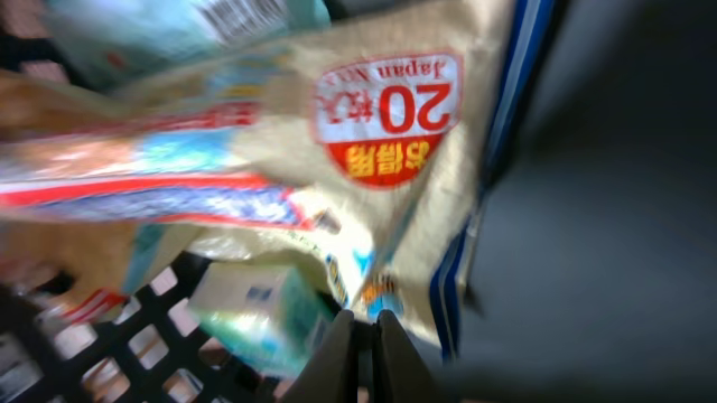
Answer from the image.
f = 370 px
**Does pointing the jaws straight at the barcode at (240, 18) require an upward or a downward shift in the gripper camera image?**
Should be up.

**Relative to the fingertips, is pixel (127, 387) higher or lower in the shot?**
Pixel (127, 387) is lower in the shot.

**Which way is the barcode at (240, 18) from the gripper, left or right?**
Left!

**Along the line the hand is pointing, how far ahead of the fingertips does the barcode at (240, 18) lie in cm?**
Approximately 5.7 centimeters.

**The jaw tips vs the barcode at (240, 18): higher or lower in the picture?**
The jaw tips are lower in the picture.

